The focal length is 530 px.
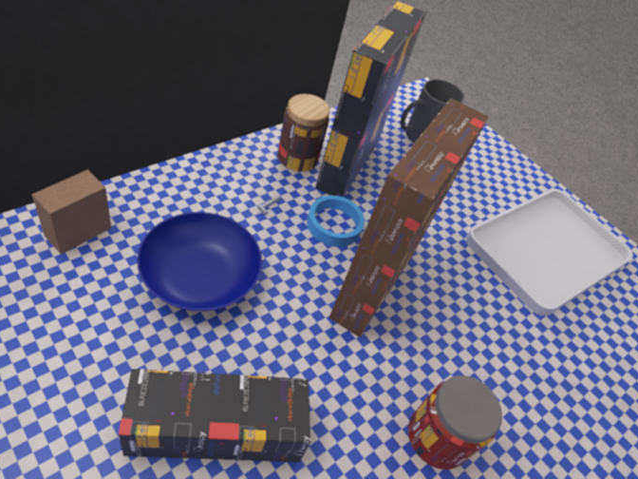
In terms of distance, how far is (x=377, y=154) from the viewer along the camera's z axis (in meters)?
1.031

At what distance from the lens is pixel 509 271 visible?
0.898 metres

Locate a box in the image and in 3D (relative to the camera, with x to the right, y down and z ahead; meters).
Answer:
(215,416), at (-0.113, 0.193, 0.572)

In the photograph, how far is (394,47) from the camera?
0.757 metres

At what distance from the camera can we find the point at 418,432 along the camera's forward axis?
0.646m

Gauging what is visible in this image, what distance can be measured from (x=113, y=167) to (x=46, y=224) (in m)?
0.576

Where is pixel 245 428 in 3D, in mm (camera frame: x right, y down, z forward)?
(-80, 205, 572)

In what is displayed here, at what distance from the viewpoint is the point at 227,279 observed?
2.521 feet

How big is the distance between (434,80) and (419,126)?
9.4 cm

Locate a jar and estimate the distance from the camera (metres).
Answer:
(303,132), 0.880 metres

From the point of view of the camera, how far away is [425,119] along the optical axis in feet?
3.381

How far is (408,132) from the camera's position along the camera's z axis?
1080 millimetres

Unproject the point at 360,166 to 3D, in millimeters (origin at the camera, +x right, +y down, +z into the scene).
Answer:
(75, -132, 962)

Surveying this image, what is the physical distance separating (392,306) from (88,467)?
1.499 ft

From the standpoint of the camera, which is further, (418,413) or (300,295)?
(300,295)

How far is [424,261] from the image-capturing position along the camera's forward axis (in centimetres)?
87.7

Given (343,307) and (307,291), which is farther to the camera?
(307,291)

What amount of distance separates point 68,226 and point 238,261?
0.789 feet

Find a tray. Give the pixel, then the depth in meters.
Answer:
(548,250), 0.950 meters

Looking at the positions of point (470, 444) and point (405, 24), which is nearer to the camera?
point (470, 444)
